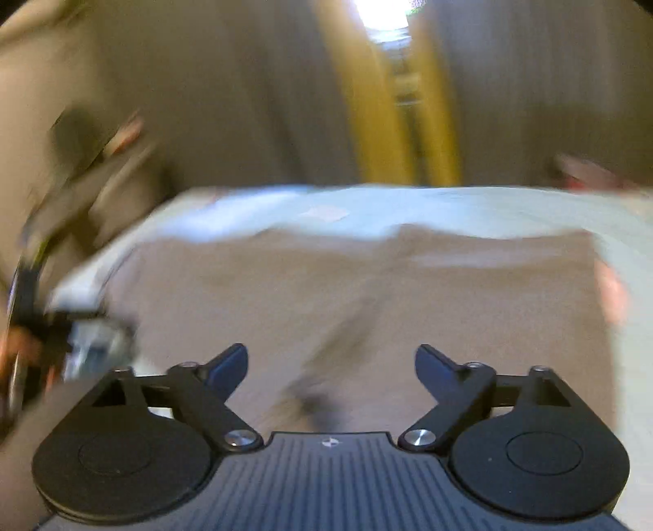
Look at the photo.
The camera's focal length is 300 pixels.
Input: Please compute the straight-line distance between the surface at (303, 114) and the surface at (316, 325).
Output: ~0.990 meters
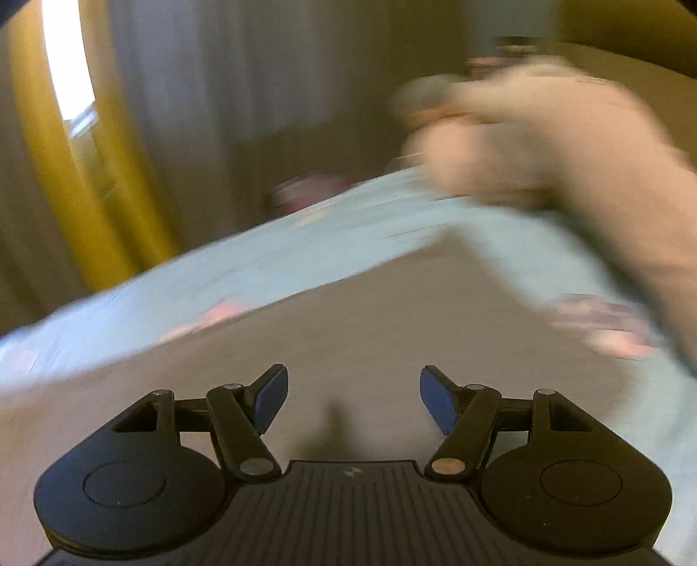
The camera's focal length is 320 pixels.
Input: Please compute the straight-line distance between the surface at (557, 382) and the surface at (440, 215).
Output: ~0.261 meters
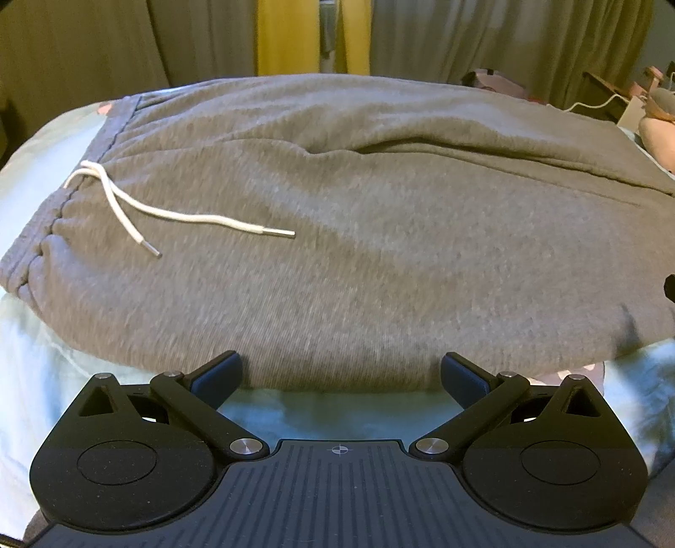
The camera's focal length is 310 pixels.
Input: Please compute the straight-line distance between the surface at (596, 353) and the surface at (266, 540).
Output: ~0.232 meters
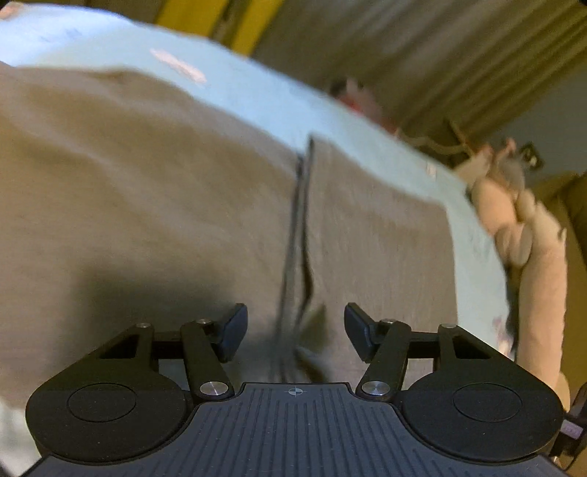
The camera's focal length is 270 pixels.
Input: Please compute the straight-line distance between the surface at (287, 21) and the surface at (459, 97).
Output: ~0.891 meters
